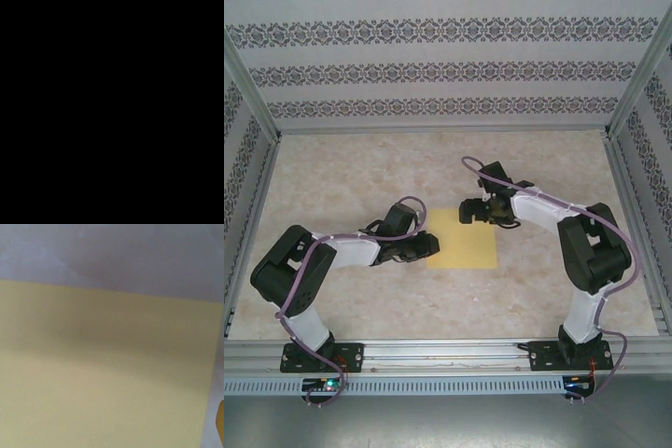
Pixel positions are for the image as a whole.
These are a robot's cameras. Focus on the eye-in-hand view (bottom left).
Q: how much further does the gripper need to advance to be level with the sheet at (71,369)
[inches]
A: Around 1.4 in to go.
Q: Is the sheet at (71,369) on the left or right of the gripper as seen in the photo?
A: For the sheet at (71,369), it's left.
